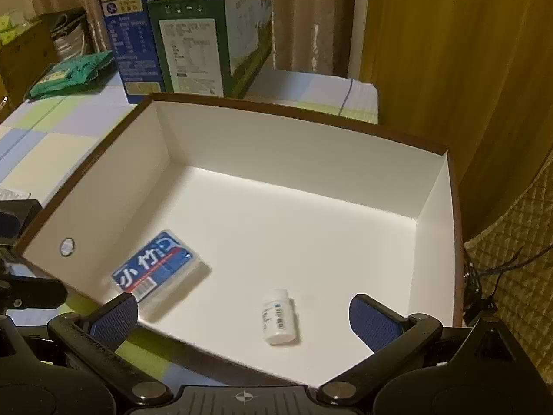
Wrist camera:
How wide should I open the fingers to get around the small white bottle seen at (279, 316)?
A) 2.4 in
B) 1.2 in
B)
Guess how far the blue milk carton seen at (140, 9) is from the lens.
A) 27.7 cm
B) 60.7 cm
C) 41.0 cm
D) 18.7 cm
C)
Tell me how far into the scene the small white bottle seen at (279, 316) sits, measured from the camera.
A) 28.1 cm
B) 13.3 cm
A)
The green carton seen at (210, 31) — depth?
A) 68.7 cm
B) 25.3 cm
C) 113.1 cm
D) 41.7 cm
D)
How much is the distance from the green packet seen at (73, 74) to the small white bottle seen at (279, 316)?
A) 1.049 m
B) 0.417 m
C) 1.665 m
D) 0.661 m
D)
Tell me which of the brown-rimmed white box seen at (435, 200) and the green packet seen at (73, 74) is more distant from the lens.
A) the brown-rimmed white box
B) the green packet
B)
